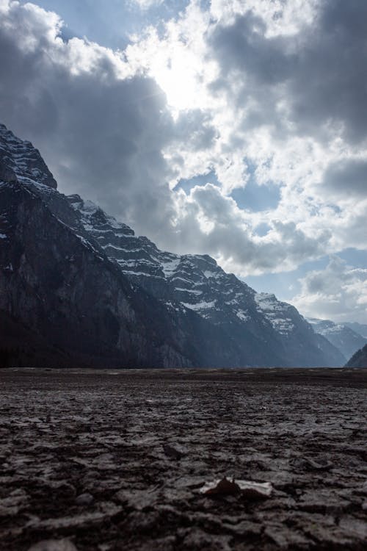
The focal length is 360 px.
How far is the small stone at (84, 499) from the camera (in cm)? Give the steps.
Edge pixels: (75, 499), (93, 499)
Real size: about 16.7 cm
Size in pixels = 93 - 75 = 18 px
Distance from the camera = focal length * real size / size in pixels = 360 * 16.7 / 18 = 334.0 cm
